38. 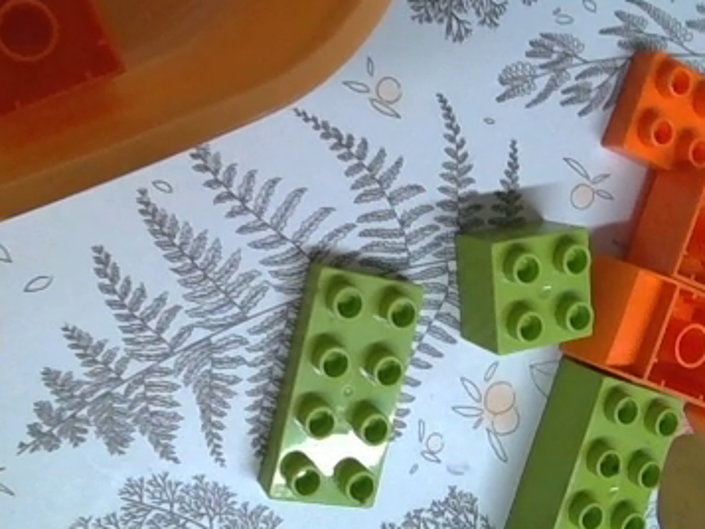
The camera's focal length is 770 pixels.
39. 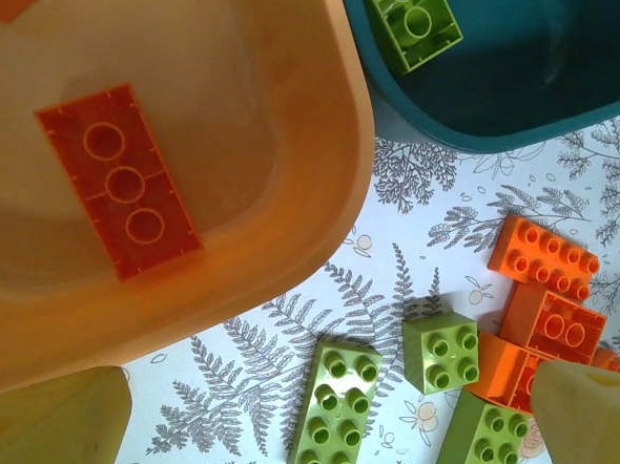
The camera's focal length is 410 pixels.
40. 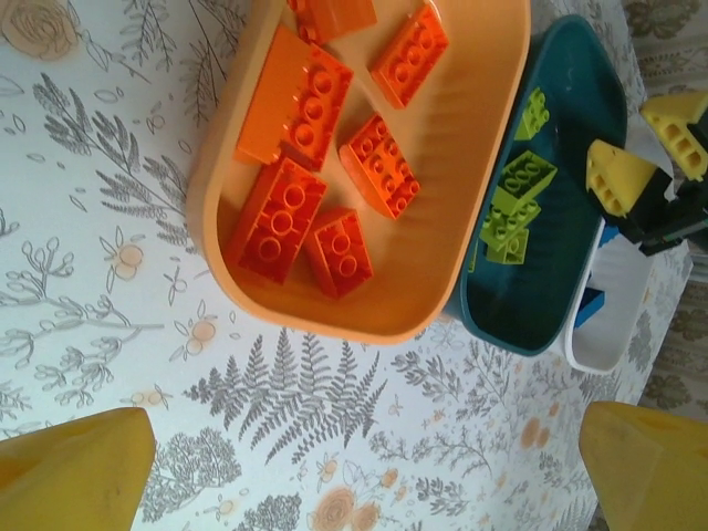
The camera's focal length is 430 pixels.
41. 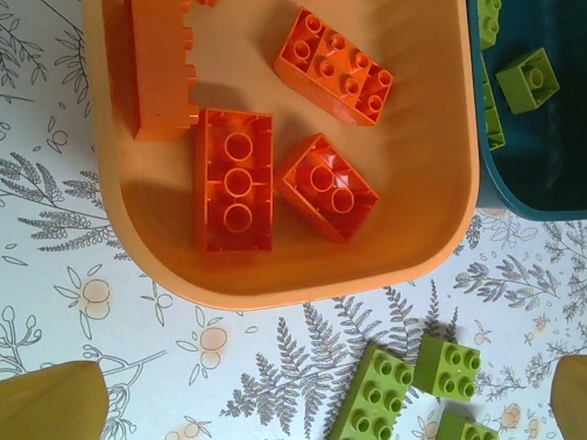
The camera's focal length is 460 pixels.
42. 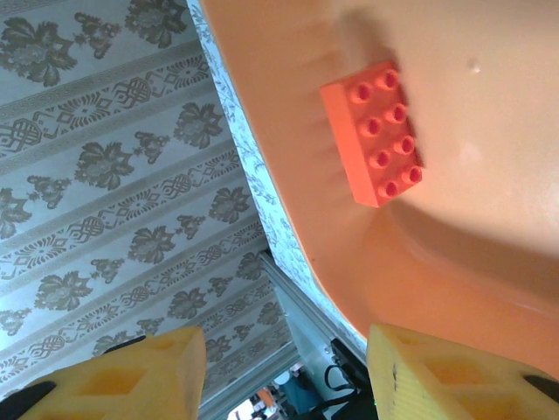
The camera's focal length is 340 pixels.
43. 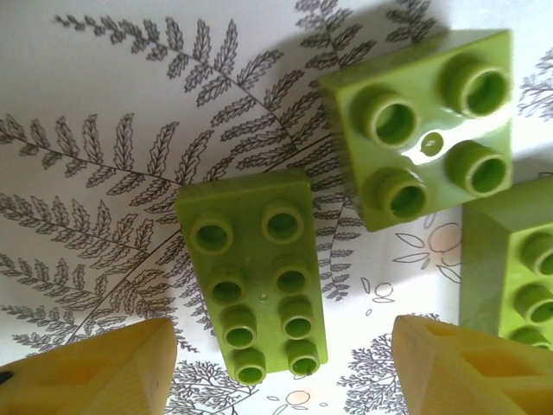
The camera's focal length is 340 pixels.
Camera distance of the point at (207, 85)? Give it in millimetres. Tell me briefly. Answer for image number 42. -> Maybe 469 millimeters.
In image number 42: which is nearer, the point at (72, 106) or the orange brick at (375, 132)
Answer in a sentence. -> The orange brick at (375, 132) is closest.
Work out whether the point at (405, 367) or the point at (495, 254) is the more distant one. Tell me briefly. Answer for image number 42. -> The point at (495, 254), I'd say.
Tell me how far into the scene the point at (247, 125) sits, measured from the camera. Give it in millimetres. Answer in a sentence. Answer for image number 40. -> It's 202 millimeters away.
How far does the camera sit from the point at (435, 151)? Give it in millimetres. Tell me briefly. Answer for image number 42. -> Estimated at 163 millimeters.
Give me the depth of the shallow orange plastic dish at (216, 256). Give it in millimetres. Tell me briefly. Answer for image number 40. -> Roughly 173 millimeters from the viewpoint.
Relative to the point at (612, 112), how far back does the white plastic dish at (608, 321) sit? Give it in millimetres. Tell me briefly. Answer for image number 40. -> About 125 millimeters.
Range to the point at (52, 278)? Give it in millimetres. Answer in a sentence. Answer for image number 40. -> The camera is 195 millimeters from the point at (52, 278).
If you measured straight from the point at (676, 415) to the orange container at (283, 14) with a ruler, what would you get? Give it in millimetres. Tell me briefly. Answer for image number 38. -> About 167 millimeters apart.
